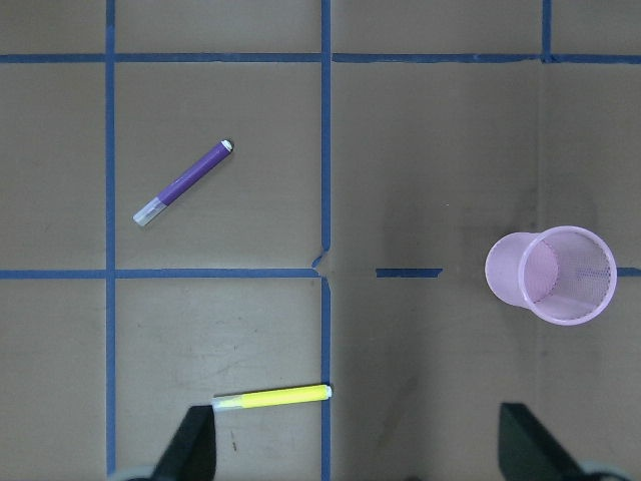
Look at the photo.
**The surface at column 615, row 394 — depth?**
20 inches

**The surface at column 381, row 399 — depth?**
20 inches

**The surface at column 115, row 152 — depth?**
20 inches

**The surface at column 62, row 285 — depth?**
20 inches

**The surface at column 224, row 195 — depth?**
20 inches

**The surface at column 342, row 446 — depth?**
20 inches

